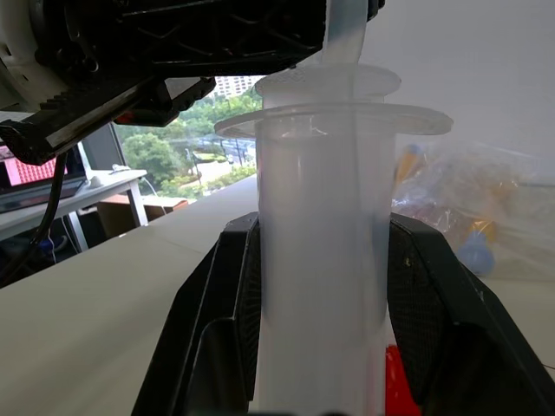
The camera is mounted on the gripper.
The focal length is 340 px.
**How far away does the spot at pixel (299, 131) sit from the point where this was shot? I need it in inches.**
Its depth is about 3.1in.

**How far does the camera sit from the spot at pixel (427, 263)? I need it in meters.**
The depth is 0.067m.

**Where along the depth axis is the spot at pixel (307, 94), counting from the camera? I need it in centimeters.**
The spot at pixel (307, 94) sits about 8.2cm away.

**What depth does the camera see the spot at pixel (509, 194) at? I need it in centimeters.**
I'd say 40.4cm.

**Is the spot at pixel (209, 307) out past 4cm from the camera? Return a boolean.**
True

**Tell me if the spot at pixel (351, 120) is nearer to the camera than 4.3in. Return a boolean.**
True

